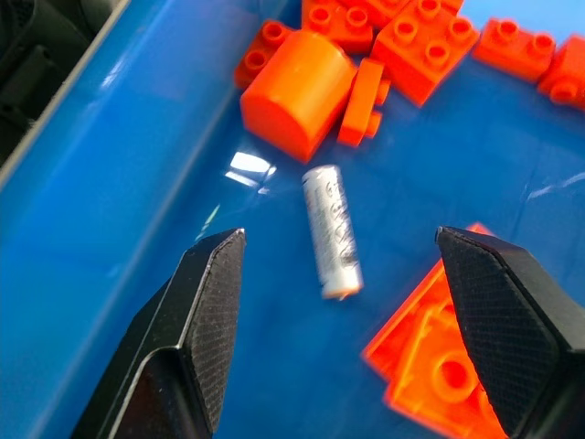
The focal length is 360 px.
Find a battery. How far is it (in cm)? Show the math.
Location: (331, 230)
Opposite edges: (319, 166), (344, 297)
Span in pixels = sqrt((344 - 319)^2 + (297 - 166)^2) = 133 px
Physical span ≈ 4.9 cm
Depth = focal length * physical span / span in pixels = 360 * 4.9 / 133 = 13.3 cm
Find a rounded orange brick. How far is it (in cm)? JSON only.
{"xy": [294, 92], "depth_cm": 12.4}
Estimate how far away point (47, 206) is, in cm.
8.5
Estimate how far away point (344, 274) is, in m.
0.123
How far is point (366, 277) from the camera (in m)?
0.135
